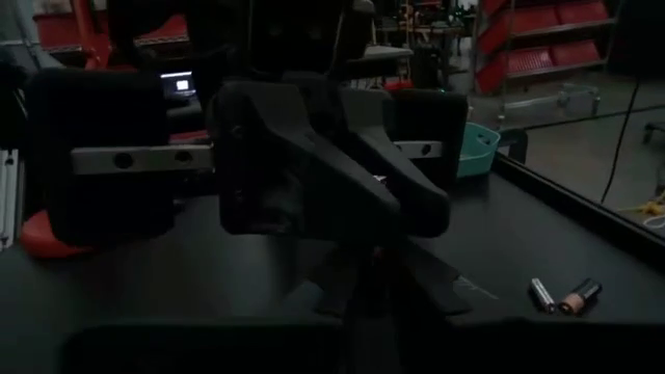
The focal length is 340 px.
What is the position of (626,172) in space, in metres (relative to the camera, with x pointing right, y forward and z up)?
(1.929, 2.217, 0.103)

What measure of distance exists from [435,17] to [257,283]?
5.08 meters

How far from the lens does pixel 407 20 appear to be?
4640mm

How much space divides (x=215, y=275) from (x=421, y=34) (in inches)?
197.14

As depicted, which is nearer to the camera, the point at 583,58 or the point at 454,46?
the point at 583,58

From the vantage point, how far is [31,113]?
106 millimetres

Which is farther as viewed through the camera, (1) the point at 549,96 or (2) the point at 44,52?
(1) the point at 549,96

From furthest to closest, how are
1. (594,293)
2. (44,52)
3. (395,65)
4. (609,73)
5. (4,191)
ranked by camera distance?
(609,73) > (44,52) > (395,65) > (4,191) > (594,293)

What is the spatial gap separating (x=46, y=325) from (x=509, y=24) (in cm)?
333.4

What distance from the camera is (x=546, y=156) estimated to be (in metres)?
2.54

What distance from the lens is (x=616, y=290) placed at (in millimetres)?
310

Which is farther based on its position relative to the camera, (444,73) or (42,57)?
(444,73)

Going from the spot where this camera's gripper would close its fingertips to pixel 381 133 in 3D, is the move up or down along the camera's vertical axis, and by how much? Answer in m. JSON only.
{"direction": "up", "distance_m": 0.040}

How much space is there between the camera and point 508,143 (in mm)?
588

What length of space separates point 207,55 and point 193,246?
28.2cm

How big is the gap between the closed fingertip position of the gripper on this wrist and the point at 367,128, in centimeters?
5.1

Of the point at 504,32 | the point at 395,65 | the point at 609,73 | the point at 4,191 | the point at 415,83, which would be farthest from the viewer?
the point at 415,83

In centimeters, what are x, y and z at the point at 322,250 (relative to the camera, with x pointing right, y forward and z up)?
(-1.5, 39.4, -7.3)

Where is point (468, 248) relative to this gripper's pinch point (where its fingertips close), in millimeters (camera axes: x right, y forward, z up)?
(139, 270, -49)

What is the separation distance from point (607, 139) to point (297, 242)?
10.828ft

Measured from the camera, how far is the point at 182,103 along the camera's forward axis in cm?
88.4

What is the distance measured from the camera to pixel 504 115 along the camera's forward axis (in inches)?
121.88

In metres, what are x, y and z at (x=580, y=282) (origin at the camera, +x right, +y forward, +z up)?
(0.236, 0.322, -0.090)

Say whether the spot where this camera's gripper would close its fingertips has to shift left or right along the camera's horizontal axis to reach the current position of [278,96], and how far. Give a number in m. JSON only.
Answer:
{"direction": "left", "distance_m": 0.032}

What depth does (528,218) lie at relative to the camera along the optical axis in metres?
0.42

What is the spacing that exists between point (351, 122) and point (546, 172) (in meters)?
2.62

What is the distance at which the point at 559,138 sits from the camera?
9.296 feet
